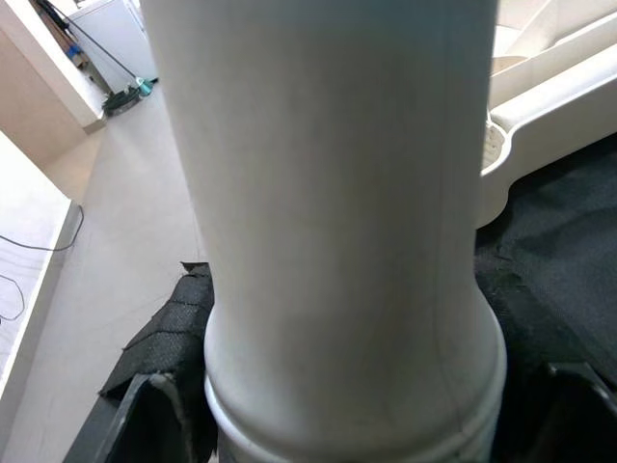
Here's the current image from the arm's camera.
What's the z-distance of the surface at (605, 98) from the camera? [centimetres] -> Around 20.0 cm.
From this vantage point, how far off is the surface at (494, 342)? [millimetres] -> Around 61 mm.
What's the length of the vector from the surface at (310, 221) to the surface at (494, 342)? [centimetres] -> Around 3.6 cm.
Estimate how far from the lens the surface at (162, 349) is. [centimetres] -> Around 6.1 cm.
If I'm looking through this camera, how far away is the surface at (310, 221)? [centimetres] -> Around 5.4 cm.
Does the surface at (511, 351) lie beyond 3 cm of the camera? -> Yep.
